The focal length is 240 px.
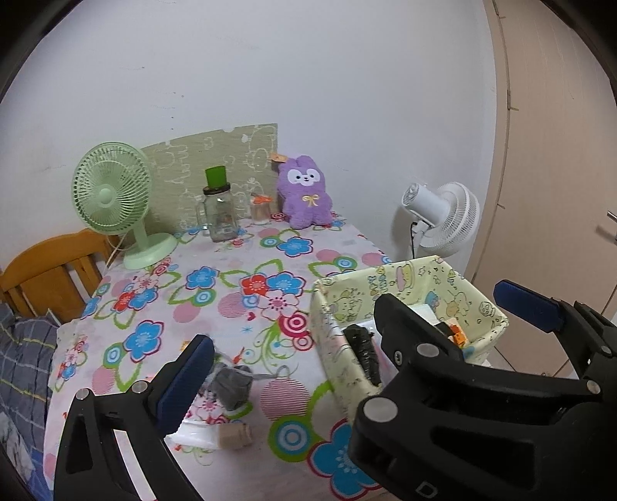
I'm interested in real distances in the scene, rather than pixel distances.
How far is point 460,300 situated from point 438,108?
0.851 meters

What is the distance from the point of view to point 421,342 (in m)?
0.076

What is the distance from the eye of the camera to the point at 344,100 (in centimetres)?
59.8

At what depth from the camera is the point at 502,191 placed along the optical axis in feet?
2.751

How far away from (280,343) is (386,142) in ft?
2.434

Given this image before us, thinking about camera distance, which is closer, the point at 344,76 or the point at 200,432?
the point at 200,432

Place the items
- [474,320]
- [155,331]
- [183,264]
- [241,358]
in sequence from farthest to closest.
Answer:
1. [183,264]
2. [155,331]
3. [241,358]
4. [474,320]

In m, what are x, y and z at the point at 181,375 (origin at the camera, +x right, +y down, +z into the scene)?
(-0.052, 0.043, 0.079)

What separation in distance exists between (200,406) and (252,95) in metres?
0.713

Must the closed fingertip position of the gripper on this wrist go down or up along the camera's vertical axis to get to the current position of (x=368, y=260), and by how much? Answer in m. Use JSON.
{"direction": "up", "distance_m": 0.054}

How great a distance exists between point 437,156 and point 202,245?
0.928 m

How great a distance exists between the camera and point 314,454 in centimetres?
19.0

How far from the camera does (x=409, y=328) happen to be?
8.3 centimetres

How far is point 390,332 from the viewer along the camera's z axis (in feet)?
0.275

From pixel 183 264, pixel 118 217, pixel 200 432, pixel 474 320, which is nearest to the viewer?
pixel 200 432

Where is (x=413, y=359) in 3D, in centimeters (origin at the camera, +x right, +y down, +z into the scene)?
(3.0, 2.6, 6.1)

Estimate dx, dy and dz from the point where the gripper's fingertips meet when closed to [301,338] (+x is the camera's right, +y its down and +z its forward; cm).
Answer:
(-1.3, 6.3, 19.4)

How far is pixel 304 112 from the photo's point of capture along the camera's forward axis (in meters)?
0.590

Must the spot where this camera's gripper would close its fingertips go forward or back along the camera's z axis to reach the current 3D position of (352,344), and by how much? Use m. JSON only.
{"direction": "forward", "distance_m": 0.121}

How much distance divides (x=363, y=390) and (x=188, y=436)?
0.189m

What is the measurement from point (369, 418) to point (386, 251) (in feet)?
3.252

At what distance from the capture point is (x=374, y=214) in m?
0.860

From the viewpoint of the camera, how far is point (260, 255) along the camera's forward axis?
51.3 cm

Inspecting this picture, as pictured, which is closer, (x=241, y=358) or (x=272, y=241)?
(x=241, y=358)

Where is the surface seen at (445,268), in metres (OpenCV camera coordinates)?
(0.187, -0.002, 0.295)

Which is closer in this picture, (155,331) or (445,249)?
(155,331)

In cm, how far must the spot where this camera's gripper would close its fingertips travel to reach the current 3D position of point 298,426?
16.2
